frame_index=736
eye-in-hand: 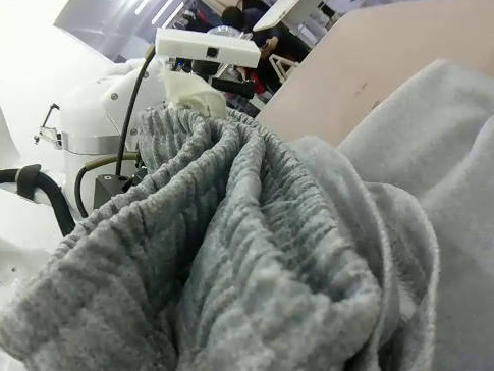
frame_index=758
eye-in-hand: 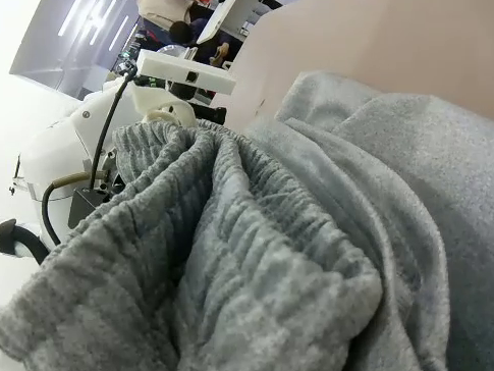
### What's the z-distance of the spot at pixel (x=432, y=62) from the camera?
7 inches

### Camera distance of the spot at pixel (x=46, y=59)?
160 inches

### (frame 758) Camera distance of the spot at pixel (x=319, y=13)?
15 inches

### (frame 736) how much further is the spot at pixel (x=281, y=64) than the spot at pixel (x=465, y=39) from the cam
87 inches

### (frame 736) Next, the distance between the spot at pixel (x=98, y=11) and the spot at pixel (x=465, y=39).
195 inches

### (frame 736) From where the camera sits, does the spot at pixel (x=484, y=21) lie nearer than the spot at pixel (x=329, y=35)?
yes

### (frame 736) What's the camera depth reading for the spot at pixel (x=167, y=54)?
10 inches

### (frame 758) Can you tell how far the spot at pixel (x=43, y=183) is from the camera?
11 inches

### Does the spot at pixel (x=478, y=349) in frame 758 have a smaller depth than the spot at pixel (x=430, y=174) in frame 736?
yes

